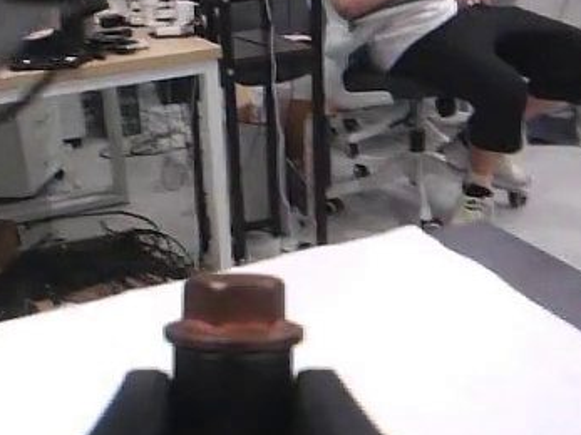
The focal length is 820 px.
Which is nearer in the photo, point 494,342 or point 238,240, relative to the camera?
point 494,342

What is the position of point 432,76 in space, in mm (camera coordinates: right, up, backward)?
(392, 392, -2297)

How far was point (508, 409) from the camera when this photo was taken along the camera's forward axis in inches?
21.03

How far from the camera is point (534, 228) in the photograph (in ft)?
8.105

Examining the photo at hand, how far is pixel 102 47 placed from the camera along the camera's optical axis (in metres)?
1.760

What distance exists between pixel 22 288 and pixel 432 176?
4.536 ft

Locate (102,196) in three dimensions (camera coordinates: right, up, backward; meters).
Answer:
(-0.670, 0.075, -2.884)

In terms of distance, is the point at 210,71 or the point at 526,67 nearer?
the point at 210,71

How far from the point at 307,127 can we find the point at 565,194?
0.871 metres

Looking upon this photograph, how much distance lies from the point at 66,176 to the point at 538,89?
5.758 feet

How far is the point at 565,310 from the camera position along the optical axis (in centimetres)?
65.0

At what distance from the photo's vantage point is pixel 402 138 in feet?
9.697

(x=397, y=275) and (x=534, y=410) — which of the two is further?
(x=397, y=275)

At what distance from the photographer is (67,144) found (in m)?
3.469

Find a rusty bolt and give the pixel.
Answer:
(231, 312)

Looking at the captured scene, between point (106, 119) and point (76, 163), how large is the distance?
412 millimetres

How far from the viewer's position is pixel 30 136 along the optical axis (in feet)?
9.625

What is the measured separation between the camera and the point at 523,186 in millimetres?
2595
